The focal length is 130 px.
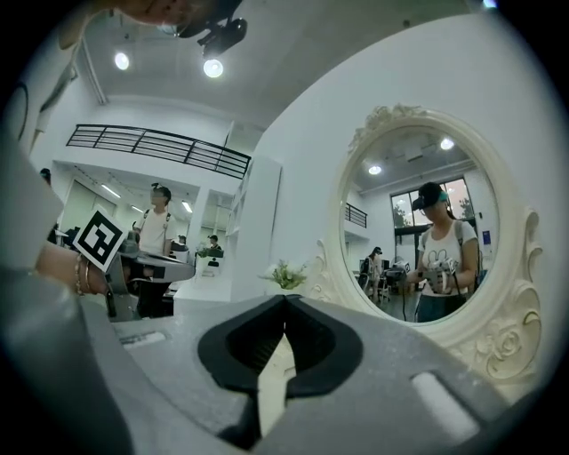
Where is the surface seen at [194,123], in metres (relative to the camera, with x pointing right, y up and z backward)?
(-2.732, 3.164, -2.950)

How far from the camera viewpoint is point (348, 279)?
0.38 metres

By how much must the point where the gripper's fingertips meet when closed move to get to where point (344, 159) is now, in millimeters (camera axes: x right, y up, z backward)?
(239, 320, -357)

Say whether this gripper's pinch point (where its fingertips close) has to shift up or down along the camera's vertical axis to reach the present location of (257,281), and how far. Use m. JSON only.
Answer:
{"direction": "down", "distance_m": 0.332}

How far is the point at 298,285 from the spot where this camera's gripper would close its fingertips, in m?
0.53

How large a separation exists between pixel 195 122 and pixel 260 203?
14.448 feet

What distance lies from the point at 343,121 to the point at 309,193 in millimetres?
420

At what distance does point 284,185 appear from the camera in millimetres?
1026

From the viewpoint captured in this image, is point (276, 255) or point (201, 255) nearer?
point (276, 255)

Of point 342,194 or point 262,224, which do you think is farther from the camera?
point 262,224

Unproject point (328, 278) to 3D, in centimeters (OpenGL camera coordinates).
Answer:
(15.0, -17.5, -43.2)

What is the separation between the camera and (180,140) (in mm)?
2563

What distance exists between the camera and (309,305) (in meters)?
0.09

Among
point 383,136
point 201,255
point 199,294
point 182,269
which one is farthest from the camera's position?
point 201,255

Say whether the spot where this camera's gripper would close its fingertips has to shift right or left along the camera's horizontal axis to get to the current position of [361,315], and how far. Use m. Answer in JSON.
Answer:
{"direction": "right", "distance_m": 0.055}

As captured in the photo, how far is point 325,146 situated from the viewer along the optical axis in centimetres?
63.9

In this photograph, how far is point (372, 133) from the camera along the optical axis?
36.6 cm

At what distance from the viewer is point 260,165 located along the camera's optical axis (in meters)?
1.05

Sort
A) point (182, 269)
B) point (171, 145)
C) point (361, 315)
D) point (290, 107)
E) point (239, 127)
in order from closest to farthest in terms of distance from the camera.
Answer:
point (361, 315), point (182, 269), point (290, 107), point (171, 145), point (239, 127)

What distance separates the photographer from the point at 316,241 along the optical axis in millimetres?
574

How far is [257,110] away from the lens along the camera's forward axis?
130.36 inches

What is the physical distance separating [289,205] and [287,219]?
0.10 meters

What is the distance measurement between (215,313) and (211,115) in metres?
5.39

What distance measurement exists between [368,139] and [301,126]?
826mm

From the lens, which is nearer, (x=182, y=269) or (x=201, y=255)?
(x=182, y=269)

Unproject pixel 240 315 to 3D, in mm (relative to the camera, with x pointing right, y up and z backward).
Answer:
(-27, -53, -70)

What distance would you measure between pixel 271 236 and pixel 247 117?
450.9 centimetres
